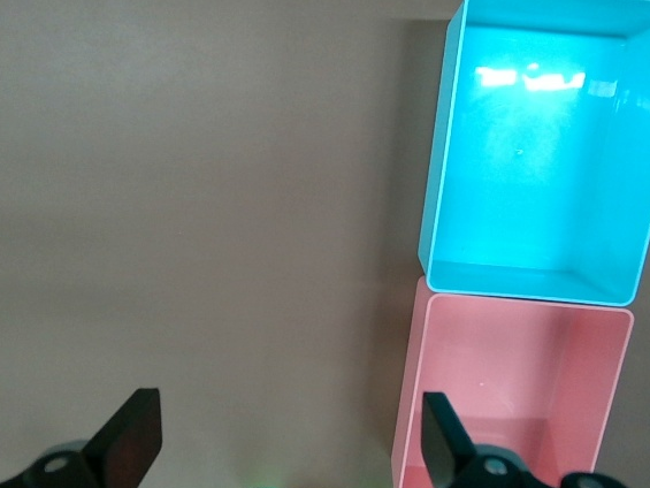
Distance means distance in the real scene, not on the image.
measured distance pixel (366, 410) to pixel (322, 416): 6 centimeters.
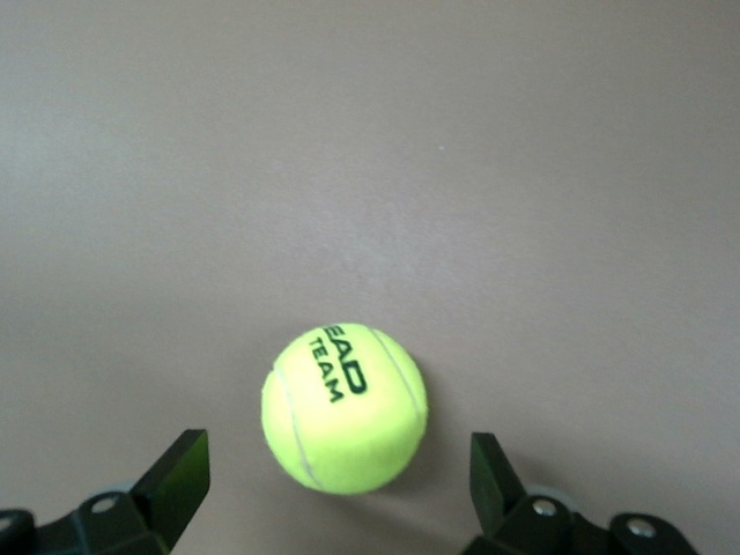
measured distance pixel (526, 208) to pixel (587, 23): 10 centimeters.
